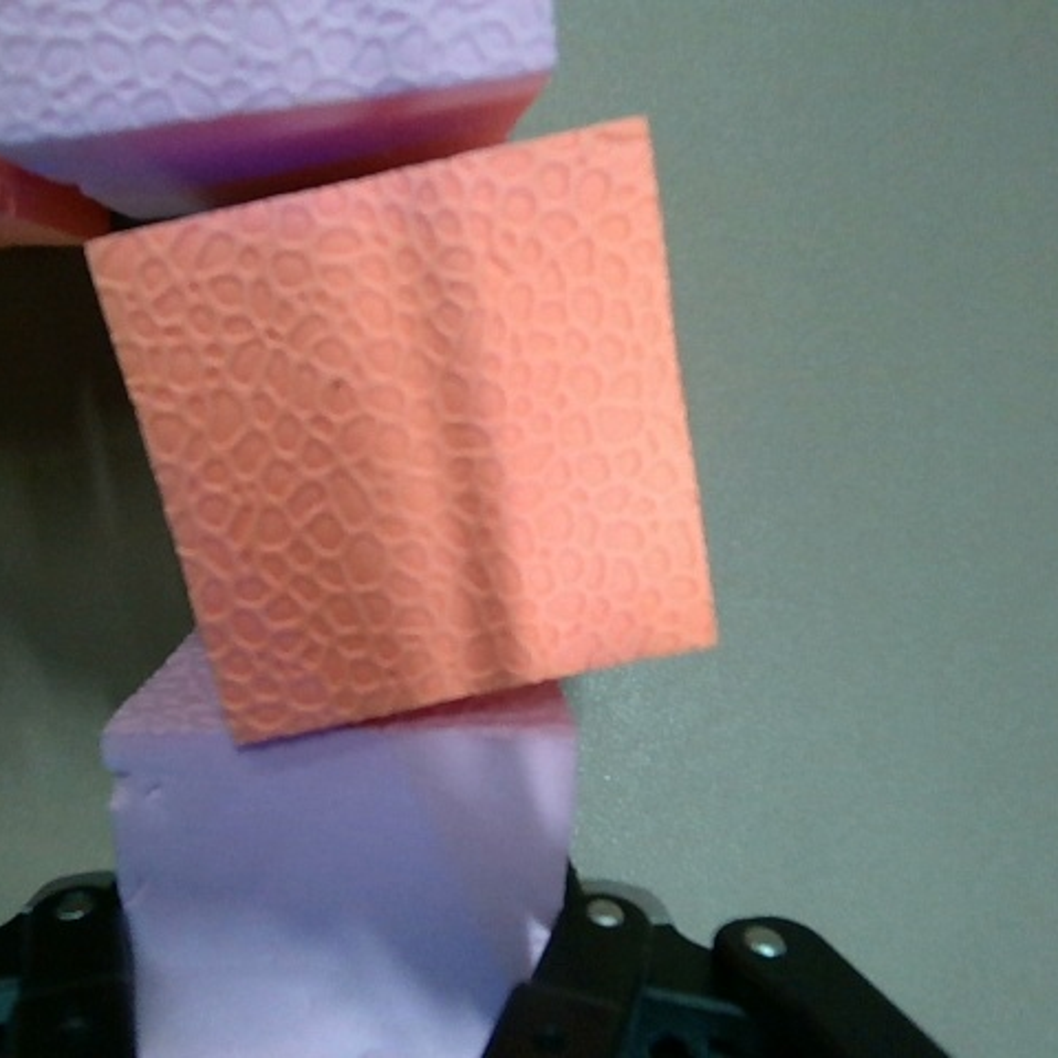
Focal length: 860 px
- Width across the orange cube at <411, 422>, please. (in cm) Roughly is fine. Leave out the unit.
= 6
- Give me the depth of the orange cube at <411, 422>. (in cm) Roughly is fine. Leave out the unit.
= 9
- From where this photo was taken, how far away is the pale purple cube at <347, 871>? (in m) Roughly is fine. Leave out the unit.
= 0.11
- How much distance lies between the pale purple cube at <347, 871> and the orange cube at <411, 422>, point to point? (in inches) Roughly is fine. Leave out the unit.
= 2
